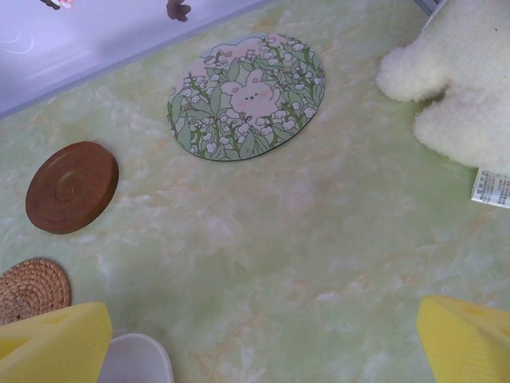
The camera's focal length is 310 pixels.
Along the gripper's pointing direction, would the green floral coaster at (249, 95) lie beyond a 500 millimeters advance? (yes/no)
no

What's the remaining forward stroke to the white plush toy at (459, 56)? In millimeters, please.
161

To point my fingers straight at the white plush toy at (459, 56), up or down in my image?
up

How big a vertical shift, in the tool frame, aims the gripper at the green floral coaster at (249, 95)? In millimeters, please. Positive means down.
-25

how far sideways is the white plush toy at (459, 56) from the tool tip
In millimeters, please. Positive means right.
137

